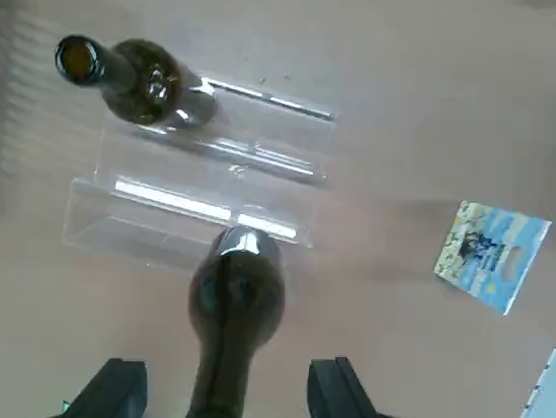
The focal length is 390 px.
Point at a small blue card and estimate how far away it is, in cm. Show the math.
Pixel: (489, 256)
Edge pixels: (468, 293), (507, 210)
Apparent size = √((507 − 468)² + (293 − 210)²) = 92 px
True size ≈ 12.0 cm
Depth = focal length × true size ÷ apparent size = 390 × 12.0 ÷ 92 = 50.9 cm
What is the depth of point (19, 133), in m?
0.578
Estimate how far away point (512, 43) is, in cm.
53.9
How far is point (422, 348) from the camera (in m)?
0.646
